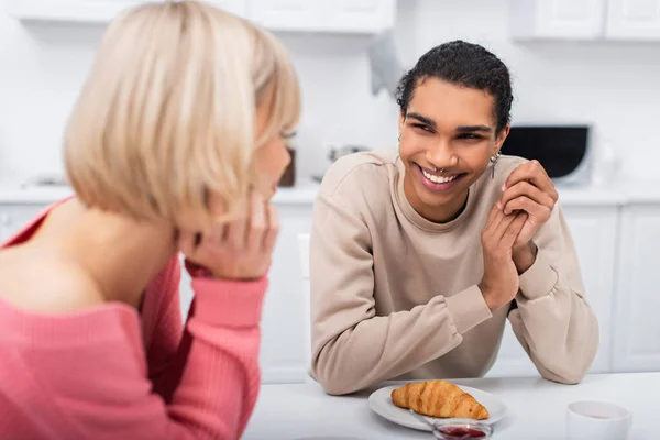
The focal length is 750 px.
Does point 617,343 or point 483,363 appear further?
point 617,343

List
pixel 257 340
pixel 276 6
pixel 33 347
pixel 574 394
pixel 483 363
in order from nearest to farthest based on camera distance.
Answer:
pixel 33 347, pixel 257 340, pixel 574 394, pixel 483 363, pixel 276 6

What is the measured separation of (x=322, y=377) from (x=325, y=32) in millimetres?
2233

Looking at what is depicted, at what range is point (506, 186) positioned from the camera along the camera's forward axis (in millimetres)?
1404

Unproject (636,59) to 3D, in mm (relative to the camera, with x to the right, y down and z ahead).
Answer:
(1468, -767, 3592)

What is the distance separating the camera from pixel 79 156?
80 centimetres

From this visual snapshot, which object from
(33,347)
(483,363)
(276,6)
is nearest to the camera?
(33,347)

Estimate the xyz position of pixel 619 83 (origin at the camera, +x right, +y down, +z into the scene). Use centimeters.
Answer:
(139, -66, 360)

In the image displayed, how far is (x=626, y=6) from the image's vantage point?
3.20 meters

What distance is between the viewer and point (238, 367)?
3.00 ft

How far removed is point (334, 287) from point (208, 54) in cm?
66

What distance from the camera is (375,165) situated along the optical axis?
1.56m

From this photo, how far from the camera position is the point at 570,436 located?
3.12 feet

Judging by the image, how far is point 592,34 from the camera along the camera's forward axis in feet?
10.5

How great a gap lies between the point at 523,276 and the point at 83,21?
2.22 m

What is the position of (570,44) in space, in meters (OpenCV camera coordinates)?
(1.13, -0.82, 3.52)

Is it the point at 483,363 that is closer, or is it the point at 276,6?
the point at 483,363

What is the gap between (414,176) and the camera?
4.80 feet

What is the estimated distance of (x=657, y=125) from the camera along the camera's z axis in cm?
367

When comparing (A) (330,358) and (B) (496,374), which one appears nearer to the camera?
(A) (330,358)

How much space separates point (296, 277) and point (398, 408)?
6.00 ft

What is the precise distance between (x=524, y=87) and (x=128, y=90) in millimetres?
2999

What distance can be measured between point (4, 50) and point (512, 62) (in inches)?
88.6
